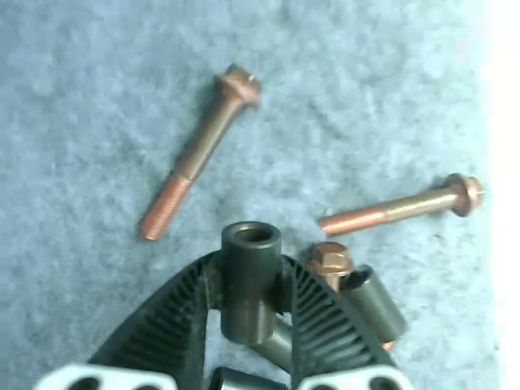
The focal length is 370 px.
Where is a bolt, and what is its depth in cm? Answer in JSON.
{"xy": [239, 84], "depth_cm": 13.5}
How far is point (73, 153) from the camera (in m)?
0.14
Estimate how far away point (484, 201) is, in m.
0.18
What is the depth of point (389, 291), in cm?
18.2
